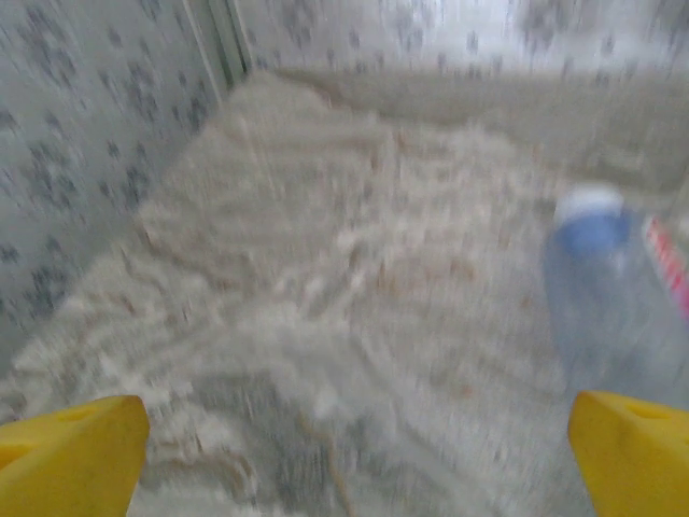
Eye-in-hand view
Prompt: Could you tell me how far apart point <544, 433> and point <547, 268> really are in mm? Return JSON.
Response: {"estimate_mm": 84}

Prompt: What's the z-distance of point <362, 166> from the camera in mm? Return JSON.
Response: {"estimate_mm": 317}

Prompt: From point <32, 190>, how far is point <197, 460> in mm? Return JSON.
Response: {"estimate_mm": 223}

